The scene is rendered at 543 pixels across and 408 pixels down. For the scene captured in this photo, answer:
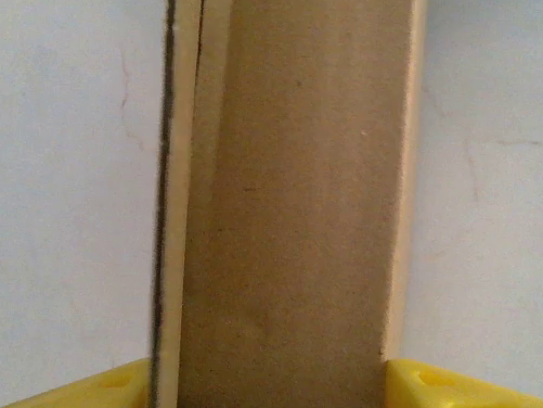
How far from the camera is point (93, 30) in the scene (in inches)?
13.83

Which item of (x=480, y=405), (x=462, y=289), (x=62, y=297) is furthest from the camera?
(x=62, y=297)

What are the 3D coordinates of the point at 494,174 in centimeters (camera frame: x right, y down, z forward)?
(12.4, -1.6, 23.7)

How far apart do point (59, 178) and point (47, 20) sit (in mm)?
147

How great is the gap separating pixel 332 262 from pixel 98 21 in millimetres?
347

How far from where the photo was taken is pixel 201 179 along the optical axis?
8.6 cm

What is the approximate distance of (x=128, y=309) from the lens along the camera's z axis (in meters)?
0.291

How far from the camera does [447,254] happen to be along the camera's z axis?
9.31 inches

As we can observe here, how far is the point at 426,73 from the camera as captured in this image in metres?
0.261

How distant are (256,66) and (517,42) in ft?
0.737

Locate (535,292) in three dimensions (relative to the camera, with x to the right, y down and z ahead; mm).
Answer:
(138, 46, 220)

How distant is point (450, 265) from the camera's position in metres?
0.235

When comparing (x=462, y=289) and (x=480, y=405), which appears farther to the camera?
(x=462, y=289)

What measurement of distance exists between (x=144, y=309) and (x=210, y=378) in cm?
22.0

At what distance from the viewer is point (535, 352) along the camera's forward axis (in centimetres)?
21.4

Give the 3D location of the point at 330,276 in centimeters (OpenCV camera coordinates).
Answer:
(1.2, 1.5, 8.6)

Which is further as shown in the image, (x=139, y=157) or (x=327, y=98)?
(x=139, y=157)

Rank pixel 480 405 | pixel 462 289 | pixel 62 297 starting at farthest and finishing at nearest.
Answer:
pixel 62 297, pixel 462 289, pixel 480 405

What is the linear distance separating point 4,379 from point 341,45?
1.150ft

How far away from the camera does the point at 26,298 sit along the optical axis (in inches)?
12.58

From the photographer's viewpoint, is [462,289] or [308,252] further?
[462,289]

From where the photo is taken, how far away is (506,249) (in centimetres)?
22.8

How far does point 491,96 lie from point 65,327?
12.60 inches
